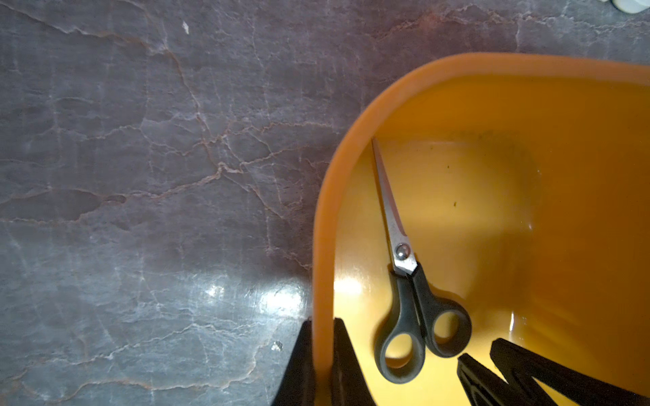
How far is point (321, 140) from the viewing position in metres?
0.139

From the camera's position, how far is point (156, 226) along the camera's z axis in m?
0.132

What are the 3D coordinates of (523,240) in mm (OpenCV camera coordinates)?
(136, 25, 154)

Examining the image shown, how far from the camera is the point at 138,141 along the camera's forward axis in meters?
0.127

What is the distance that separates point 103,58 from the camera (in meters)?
0.121

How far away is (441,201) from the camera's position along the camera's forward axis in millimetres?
145

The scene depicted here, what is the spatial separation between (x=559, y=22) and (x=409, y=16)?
10.7 centimetres

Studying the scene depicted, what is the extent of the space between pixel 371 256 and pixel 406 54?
12.0 centimetres

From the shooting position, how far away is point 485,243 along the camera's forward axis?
15.3 centimetres

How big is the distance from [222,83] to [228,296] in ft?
0.387

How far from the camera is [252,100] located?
0.133 metres

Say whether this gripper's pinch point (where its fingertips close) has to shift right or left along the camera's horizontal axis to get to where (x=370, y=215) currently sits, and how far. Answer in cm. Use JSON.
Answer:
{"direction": "right", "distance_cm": 3.0}

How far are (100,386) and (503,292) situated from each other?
26.3cm

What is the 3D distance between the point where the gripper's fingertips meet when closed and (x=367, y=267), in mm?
58

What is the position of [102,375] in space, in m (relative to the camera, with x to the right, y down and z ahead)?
(-0.130, 0.096, 0.135)

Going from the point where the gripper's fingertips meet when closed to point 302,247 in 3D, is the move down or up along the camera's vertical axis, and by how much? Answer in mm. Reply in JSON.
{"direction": "up", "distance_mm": 23}

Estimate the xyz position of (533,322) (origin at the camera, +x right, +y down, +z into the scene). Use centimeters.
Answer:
(14.5, 7.8, 15.7)

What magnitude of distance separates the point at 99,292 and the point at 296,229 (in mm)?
117

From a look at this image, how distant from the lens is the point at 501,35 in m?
0.148

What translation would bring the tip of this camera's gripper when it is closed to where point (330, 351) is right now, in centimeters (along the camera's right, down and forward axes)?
(0.2, -0.6, -2.3)

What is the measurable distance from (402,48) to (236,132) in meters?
0.112

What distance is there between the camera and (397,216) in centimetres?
14.1
